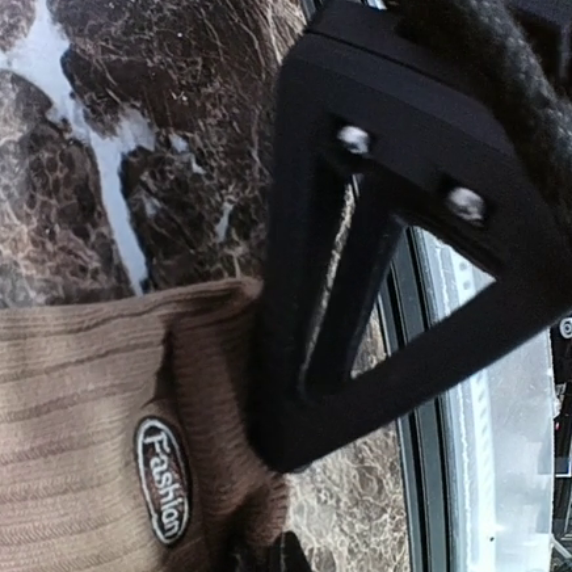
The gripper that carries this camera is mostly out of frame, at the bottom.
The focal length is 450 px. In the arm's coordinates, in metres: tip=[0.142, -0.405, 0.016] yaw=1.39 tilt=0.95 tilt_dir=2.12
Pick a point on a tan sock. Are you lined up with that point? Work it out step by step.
Tan sock: at (50, 467)
Going straight down, the gripper lands at: (238, 543)
Gap right in the image ≈ -0.047 m
Gap up in the image ≈ 0.025 m
Image right, in the arm's axes = (cos(yaw), sin(yaw)) = (cos(1.39), sin(1.39)) = (0.180, 0.984)
Image up, in the arm's axes = (-sin(yaw), cos(yaw)) = (-0.984, 0.180)
Move = gap right * image right + gap up * image up = -0.047 * (0.180, 0.984) + 0.025 * (-0.984, 0.180) = (-0.033, -0.042) m
New position = tip + move = (0.142, -0.405) + (-0.033, -0.042) = (0.109, -0.447) m
Distance to move = sqrt((-0.033)^2 + (-0.042)^2) = 0.053 m
Lined up (within 0.02 m)? 0.053 >= 0.02, so no
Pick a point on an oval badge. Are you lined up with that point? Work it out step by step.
Oval badge: at (162, 461)
Going straight down, the gripper lands at: (238, 543)
Gap right in the image ≈ -0.024 m
Gap up in the image ≈ 0.024 m
Image right, in the arm's axes = (cos(yaw), sin(yaw)) = (cos(1.39), sin(1.39)) = (0.180, 0.984)
Image up, in the arm's axes = (-sin(yaw), cos(yaw)) = (-0.984, 0.180)
Move = gap right * image right + gap up * image up = -0.024 * (0.180, 0.984) + 0.024 * (-0.984, 0.180) = (-0.028, -0.019) m
New position = tip + move = (0.142, -0.405) + (-0.028, -0.019) = (0.114, -0.424) m
Distance to move = sqrt((-0.028)^2 + (-0.019)^2) = 0.034 m
Lined up (within 0.02 m)? 0.034 >= 0.02, so no
